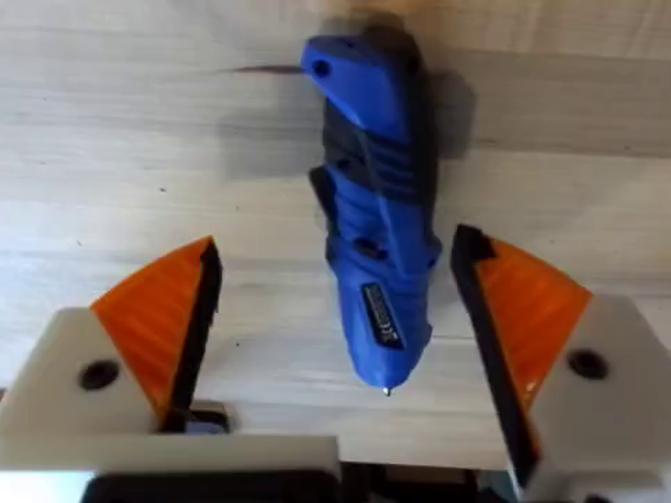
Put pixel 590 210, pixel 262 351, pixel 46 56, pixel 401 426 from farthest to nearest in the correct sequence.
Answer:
pixel 401 426, pixel 262 351, pixel 590 210, pixel 46 56

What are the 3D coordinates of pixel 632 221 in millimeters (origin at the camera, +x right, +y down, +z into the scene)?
(169, -17, 292)

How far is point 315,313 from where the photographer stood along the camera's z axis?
1.116 ft

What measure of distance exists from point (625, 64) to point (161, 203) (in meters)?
0.247

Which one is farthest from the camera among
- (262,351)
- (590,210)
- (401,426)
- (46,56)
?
(401,426)

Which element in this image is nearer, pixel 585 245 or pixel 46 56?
pixel 46 56

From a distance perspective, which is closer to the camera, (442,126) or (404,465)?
(442,126)

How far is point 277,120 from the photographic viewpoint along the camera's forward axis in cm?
25.9

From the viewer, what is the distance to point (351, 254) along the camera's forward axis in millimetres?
251

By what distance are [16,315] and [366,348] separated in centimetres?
24.1

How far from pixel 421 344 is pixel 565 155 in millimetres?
129

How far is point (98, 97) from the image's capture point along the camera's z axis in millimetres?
252

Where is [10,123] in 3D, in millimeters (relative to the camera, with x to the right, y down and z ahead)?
(-168, -66, 261)

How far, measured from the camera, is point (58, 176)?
11.01 inches

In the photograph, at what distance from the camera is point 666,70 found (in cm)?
24.1

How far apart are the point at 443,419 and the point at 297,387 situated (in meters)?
0.121

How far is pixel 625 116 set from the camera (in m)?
0.255

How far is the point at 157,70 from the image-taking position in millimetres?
244

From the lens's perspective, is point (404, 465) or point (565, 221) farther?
point (404, 465)

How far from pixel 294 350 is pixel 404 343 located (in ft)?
0.343

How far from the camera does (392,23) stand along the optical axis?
228 mm

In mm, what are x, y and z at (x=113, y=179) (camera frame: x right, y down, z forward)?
(-122, -40, 280)
